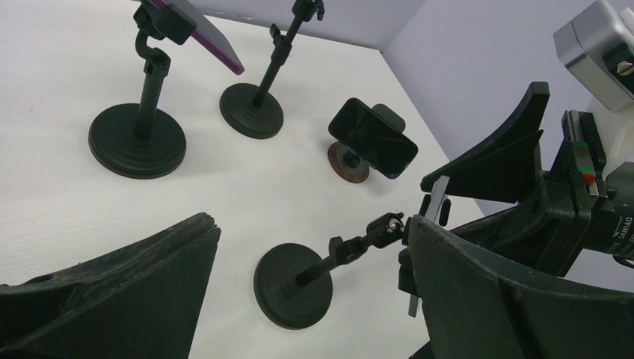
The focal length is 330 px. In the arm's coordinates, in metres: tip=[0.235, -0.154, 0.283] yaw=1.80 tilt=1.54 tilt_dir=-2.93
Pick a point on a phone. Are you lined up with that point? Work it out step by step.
Phone: at (359, 129)
Where the gripper would land if it went straight down: (184, 333)
Gap right in the image ≈ 0.187 m
Gap up in the image ≈ 0.325 m
Image right, in the arm's axes = (cos(yaw), sin(yaw)) = (cos(1.80), sin(1.80)) = (-0.227, 0.974)
Image up, in the arm's axes = (-sin(yaw), cos(yaw)) = (-0.974, -0.227)
Move = gap right × image right + gap up × image up = 0.187 × (-0.227, 0.974) + 0.325 × (-0.974, -0.227) = (-0.359, 0.108) m
New position = tip + move = (0.235, -0.154) + (-0.359, 0.108) = (-0.124, -0.046) m
Length of the move = √((-0.359)² + 0.108²) = 0.375 m
Lined up (within 0.02 m)? 0.375 ≥ 0.02, so no
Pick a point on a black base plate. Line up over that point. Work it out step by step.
Black base plate: at (296, 306)
Where the gripper would land if it went straight down: (184, 333)
Gap right in the image ≈ 0.126 m
Gap up in the image ≈ 0.046 m
Image right, in the arm's axes = (cos(yaw), sin(yaw)) = (cos(1.80), sin(1.80)) = (-0.227, 0.974)
Image up, in the arm's axes = (-sin(yaw), cos(yaw)) = (-0.974, -0.227)
Move = gap right × image right + gap up × image up = 0.126 × (-0.227, 0.974) + 0.046 × (-0.974, -0.227) = (-0.073, 0.112) m
New position = tip + move = (0.235, -0.154) + (-0.073, 0.112) = (0.162, -0.042) m
Length of the move = √((-0.073)² + 0.112²) = 0.134 m
Lined up before the move (within 0.02 m)? 0.134 ≥ 0.02, so no
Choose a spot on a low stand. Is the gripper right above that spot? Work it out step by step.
Low stand: at (250, 106)
Where the gripper would land if it went straight down: (184, 333)
Gap right in the image ≈ 0.014 m
Gap up in the image ≈ 0.350 m
Image right, in the arm's axes = (cos(yaw), sin(yaw)) = (cos(1.80), sin(1.80)) = (-0.227, 0.974)
Image up, in the arm's axes = (-sin(yaw), cos(yaw)) = (-0.974, -0.227)
Move = gap right × image right + gap up × image up = 0.014 × (-0.227, 0.974) + 0.350 × (-0.974, -0.227) = (-0.344, -0.066) m
New position = tip + move = (0.235, -0.154) + (-0.344, -0.066) = (-0.109, -0.220) m
Length of the move = √((-0.344)² + (-0.066)²) = 0.350 m
Lined up (within 0.02 m)? 0.350 ≥ 0.02, so no
